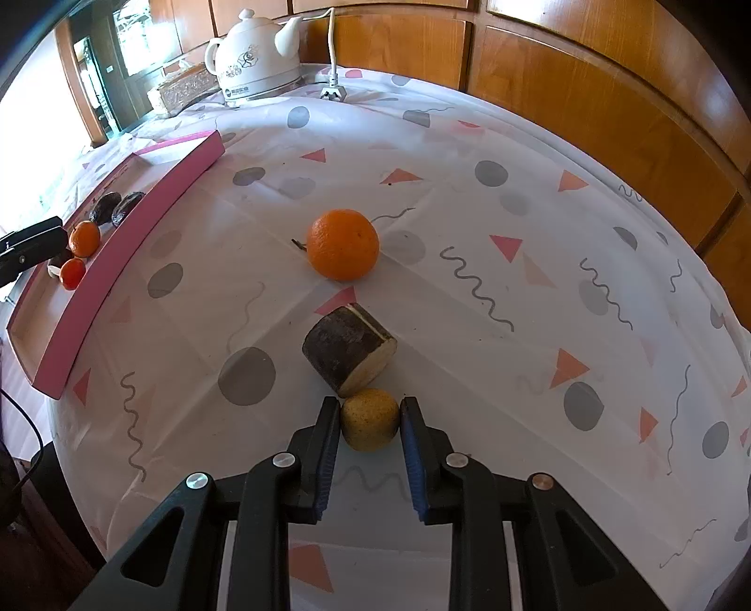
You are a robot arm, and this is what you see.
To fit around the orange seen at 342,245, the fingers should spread 39 mm.
